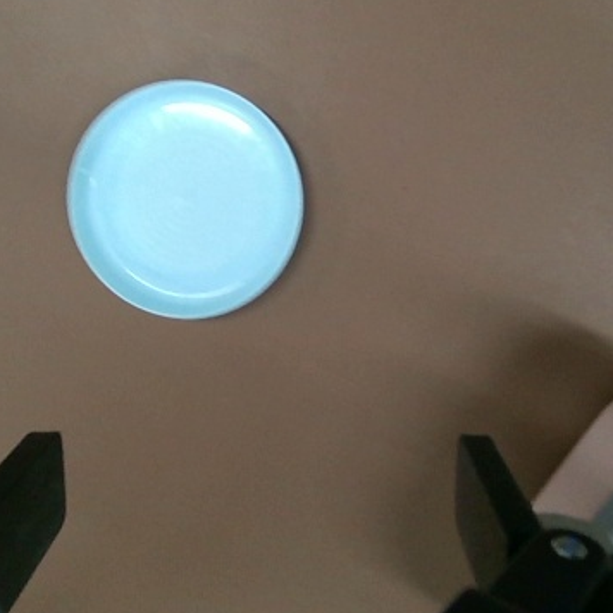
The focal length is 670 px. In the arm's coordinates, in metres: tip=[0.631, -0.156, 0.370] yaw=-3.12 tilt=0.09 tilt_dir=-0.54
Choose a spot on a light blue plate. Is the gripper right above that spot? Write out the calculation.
Light blue plate: at (183, 186)
Spot straight below the gripper: (324, 277)
Offset right in the picture: about -0.110 m
Offset up in the picture: about 0.074 m
Picture right, in the arm's axes = (cos(yaw), sin(yaw)) = (cos(-3.12), sin(-3.12)) = (-1.000, -0.022)
Picture up, in the arm's axes = (-sin(yaw), cos(yaw)) = (0.022, -1.000)
Move = offset right * picture right + offset up * picture up = -0.110 * (-1.000, -0.022) + 0.074 * (0.022, -1.000) = (0.112, -0.072) m
Target = tip + move = (0.631, -0.156) + (0.112, -0.072) = (0.743, -0.228) m
Distance to move = sqrt(0.112^2 + (-0.072)^2) = 0.133 m
Lined up (within 0.02 m)? 0.133 >= 0.02, so no
